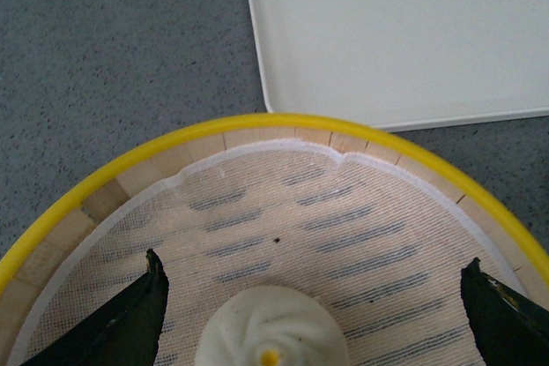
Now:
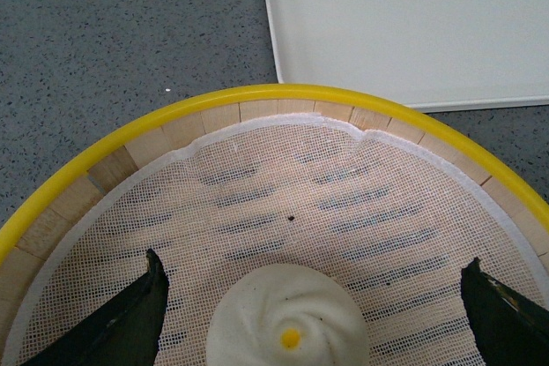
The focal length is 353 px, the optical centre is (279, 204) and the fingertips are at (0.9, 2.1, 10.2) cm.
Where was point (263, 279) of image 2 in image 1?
[246, 302]
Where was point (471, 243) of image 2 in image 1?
[451, 259]
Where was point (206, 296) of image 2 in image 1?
[196, 318]
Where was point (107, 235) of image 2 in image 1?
[102, 262]
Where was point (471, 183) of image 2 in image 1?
[448, 201]
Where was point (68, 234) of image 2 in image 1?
[64, 262]
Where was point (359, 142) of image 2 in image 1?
[340, 164]
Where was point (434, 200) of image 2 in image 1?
[414, 218]
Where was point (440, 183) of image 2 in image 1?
[419, 201]
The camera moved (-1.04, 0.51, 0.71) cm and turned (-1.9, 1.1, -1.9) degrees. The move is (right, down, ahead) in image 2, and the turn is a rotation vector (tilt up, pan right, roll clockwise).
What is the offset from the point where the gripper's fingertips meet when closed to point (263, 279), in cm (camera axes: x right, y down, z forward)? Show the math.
Same point in image 1: (246, 302)
Lens distortion: small
Without the rotation = (246, 302) rotated by (1.9, -1.1, 1.9) degrees = (236, 288)
Parallax in x = 236 - 263 = -27 px
Pixels from centre = 236 - 279 = -43 px
Depth = (focal length * move right - pixels from centre * move ahead) / parallax = (353 * (-1.04) - (-43) * 0.71) / (-27) = (-367.12 - (-30.53)) / (-27) = -336.59 / (-27) = 12.5 cm
Right of the camera = (x - centre x) * depth / focal length = (263 - 279) * 12.5 / 353 = -0.6 cm
Down from the camera = (y - centre y) * depth / focal length = (279 - 204) * 12.5 / 353 = 2.7 cm
Offset = (right, down, depth) - fingertips = (-0.6, 2.7, 12.5) - (0.9, 2.1, 10.2) = (-1.5, 0.6, 2.3) cm
Between the fingers? no
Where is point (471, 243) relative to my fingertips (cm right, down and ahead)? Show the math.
Same point in image 1: (451, 259)
Lens distortion: small
Without the rotation = (451, 259) rotated by (1.9, -1.1, 1.9) degrees = (440, 252)
Parallax in x = 440 - 471 = -31 px
Pixels from centre = 440 - 279 = 161 px
Depth = (focal length * move right - pixels from centre * move ahead) / parallax = (353 * (-1.04) - 161 * 0.71) / (-31) = (-367.12 - 114.31) / (-31) = -481.43 / (-31) = 15.5 cm
Right of the camera = (x - centre x) * depth / focal length = (471 - 279) * 15.5 / 353 = 8.4 cm
Down from the camera = (y - centre y) * depth / focal length = (243 - 204) * 15.5 / 353 = 1.7 cm
Offset = (right, down, depth) - fingertips = (8.4, 1.7, 15.5) - (0.9, 2.1, 10.2) = (7.5, -0.4, 5.3) cm
Between the fingers? no
